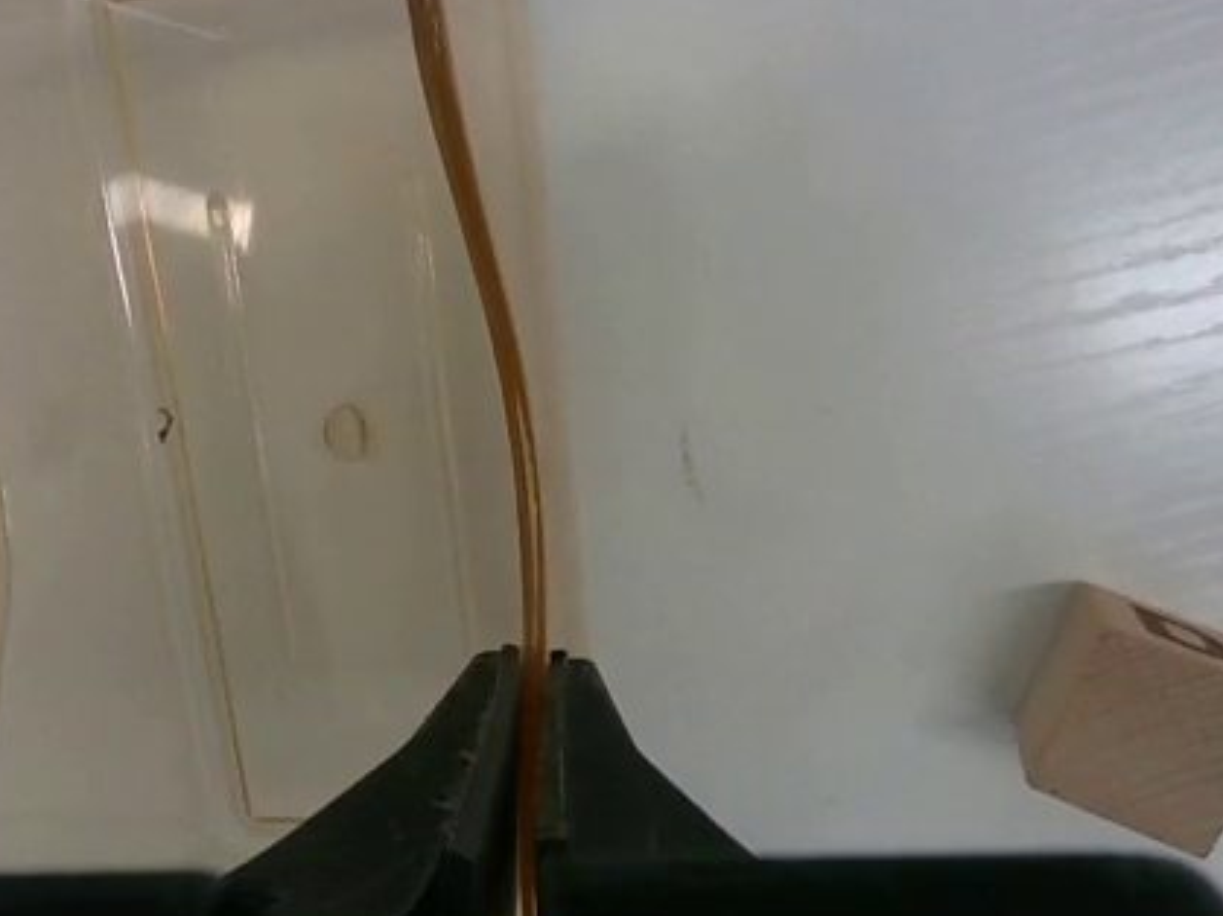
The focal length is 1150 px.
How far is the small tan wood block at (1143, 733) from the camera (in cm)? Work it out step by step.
Actual size ≈ 3.3 cm
Opposite edges: (1103, 816), (1196, 625)
Size in pixels = √((1196 − 1103)² + (816 − 625)²) = 212 px
Distance from the camera = focal length × actual size / size in pixels = 1150 × 3.3 / 212 = 17.9 cm
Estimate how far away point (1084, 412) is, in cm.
19.2
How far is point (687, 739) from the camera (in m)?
0.23
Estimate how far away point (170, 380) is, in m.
0.17
